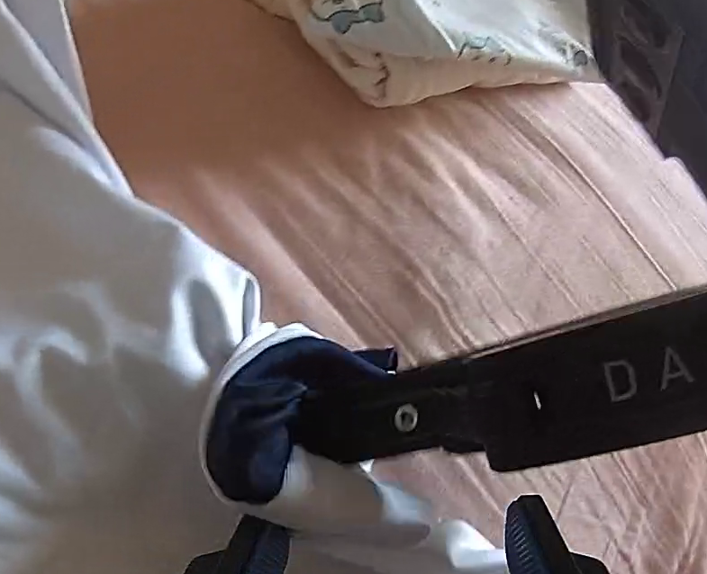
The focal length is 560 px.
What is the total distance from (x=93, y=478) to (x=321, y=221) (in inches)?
5.92

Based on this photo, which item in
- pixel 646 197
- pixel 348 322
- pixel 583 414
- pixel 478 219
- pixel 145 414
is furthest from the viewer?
pixel 646 197

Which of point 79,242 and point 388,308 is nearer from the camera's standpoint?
point 79,242

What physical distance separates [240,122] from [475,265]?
0.450ft

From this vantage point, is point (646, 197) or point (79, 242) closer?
point (79, 242)

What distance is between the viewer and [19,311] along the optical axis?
0.154 metres

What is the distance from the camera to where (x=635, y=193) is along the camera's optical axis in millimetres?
360

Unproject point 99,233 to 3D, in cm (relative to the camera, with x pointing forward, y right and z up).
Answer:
(17.0, -8.4, 2.0)

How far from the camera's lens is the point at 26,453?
13.4cm

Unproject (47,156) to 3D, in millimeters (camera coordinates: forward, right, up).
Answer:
(174, -110, 49)

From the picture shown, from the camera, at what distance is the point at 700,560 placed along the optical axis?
0.204 m

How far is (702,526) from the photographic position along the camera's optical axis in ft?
0.707

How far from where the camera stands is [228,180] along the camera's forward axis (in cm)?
24.2

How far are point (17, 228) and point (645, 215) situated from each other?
36.8cm

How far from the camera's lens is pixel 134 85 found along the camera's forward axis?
0.253 meters

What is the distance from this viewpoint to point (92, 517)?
0.135 meters

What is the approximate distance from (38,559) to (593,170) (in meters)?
0.379

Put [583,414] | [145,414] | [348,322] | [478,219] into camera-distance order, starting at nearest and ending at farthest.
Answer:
[583,414]
[145,414]
[348,322]
[478,219]

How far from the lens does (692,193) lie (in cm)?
39.9

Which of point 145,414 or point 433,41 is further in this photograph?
point 433,41

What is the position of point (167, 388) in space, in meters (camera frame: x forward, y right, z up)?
(0.154, -0.055, -0.028)

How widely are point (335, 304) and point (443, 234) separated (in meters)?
0.078

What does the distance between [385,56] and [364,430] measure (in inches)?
7.20
